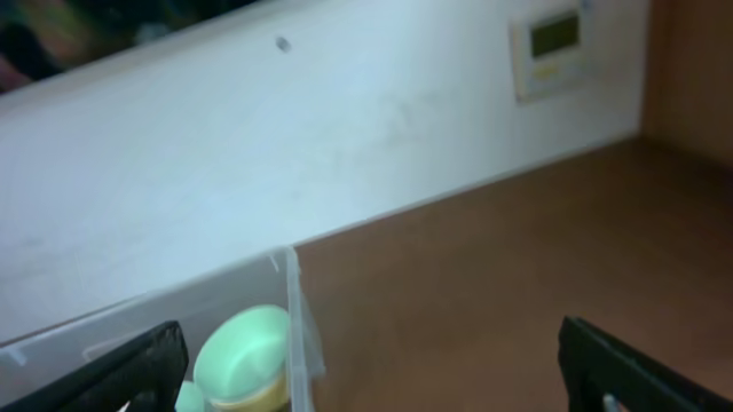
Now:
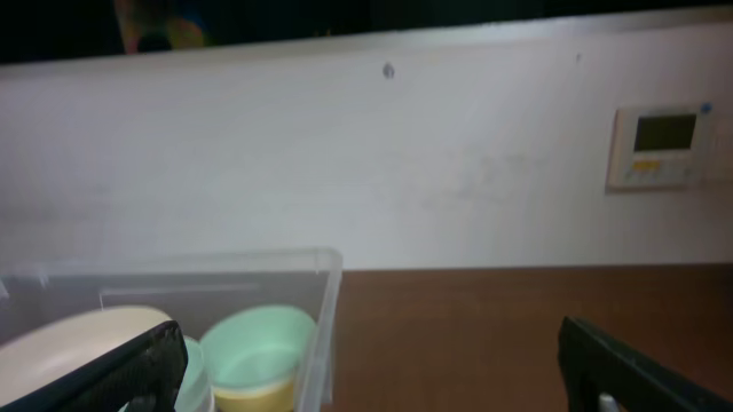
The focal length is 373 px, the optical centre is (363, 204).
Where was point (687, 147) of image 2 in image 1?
[577, 43]
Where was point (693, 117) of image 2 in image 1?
[575, 16]
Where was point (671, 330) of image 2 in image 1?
[584, 216]
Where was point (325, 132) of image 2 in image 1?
[241, 121]
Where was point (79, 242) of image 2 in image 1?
[35, 296]
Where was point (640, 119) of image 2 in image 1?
[531, 29]
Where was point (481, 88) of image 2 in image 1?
[379, 37]
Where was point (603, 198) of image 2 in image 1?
[515, 109]
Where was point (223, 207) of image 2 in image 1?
[168, 221]
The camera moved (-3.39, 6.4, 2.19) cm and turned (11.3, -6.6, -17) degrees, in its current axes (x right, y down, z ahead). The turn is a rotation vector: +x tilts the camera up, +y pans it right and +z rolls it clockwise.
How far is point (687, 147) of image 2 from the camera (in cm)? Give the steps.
In image 1: (577, 43)
Lens distortion: small
Corrected for the turn = (577, 43) rotated by (-11.3, 6.6, 17) degrees = (655, 190)
Disparity in y = 190 - 147 = 43 px
Pixels from centre = 190 - 204 = -14 px
Depth = (focal length * move down - pixels from centre * move ahead) / disparity = (373 * 6.4 - (-14) * 2.19) / 43 = (2387.2 - (-30.66)) / 43 = 2417.86 / 43 = 56.2 cm
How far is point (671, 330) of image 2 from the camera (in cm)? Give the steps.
In image 1: (584, 216)
Lens distortion: small
Corrected for the turn = (584, 216) rotated by (-11.3, 6.6, 17) degrees = (631, 375)
Disparity in y = 375 - 330 = 45 px
Pixels from centre = 375 - 204 = 171 px
Depth = (focal length * move down - pixels from centre * move ahead) / disparity = (373 * 6.4 - 171 * 2.19) / 45 = (2387.2 - 374.49) / 45 = 2012.71 / 45 = 44.7 cm
